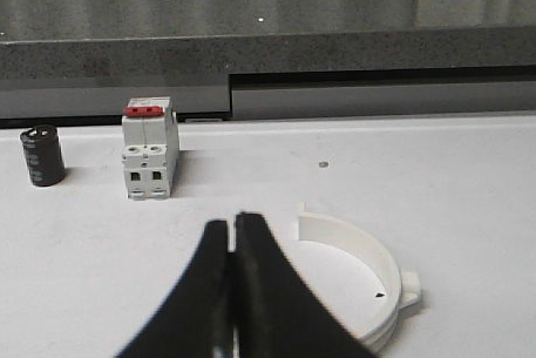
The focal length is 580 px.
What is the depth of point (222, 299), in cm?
8.3
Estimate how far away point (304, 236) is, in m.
0.420
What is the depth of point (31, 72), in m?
0.563
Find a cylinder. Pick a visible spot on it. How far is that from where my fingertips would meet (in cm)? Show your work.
Where the fingertips would meet: pixel (244, 262), depth ≈ 11.7 cm
Cylinder: pixel (41, 146), depth ≈ 48.6 cm
Forward = object depth - fingertip depth = 48.6 - 11.7 = 36.9 cm
Right of the fingertips ≈ -16.1 cm
Down from the fingertips ≈ 0.4 cm
Total distance = √(forward² + right² + down²) = √(36.9² + (-16.1)² + 0.4²) = 40.3 cm
